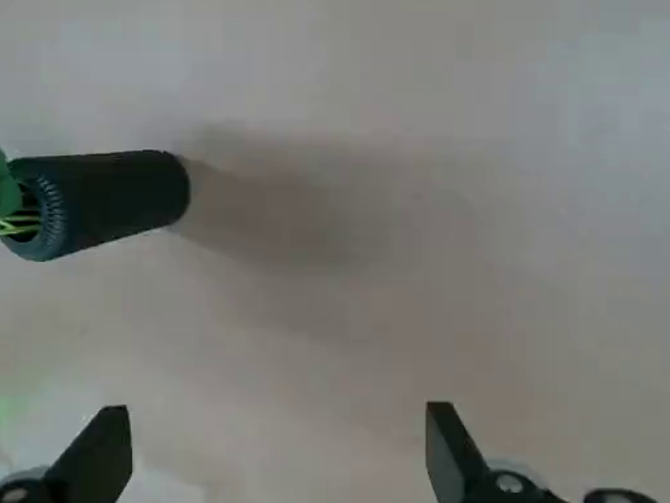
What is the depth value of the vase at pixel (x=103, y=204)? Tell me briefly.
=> That's 44.6 cm.
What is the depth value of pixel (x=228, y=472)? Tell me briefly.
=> That's 65.9 cm.
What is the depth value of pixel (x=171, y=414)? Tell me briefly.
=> That's 66.8 cm.
